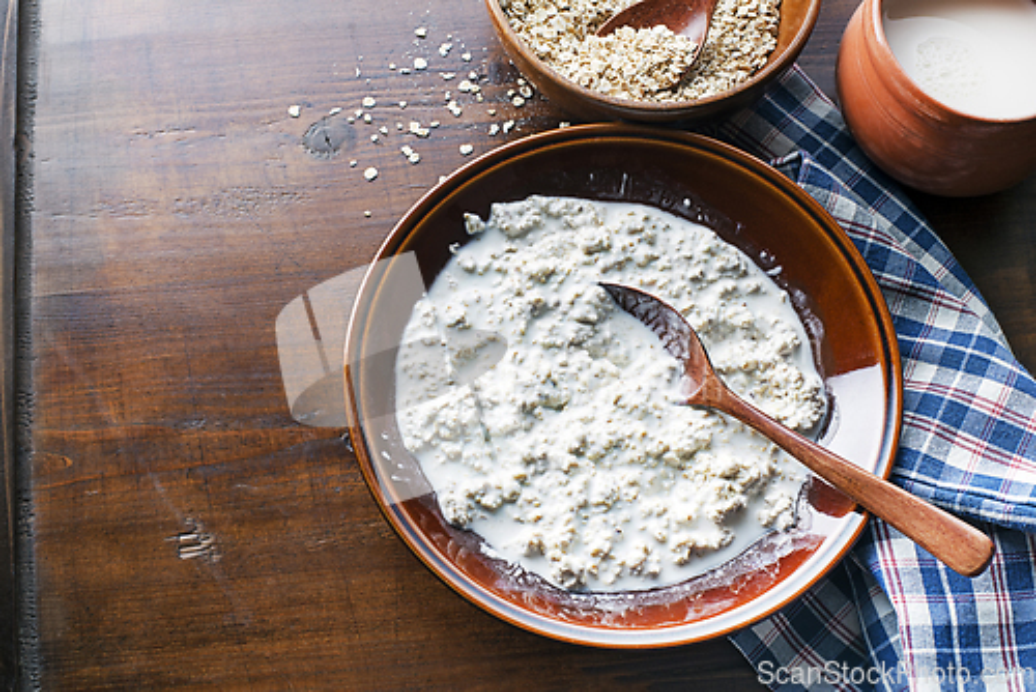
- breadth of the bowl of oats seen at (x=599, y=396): 22 centimetres.
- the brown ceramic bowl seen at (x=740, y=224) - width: 22 centimetres.
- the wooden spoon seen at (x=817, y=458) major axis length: 18 centimetres.
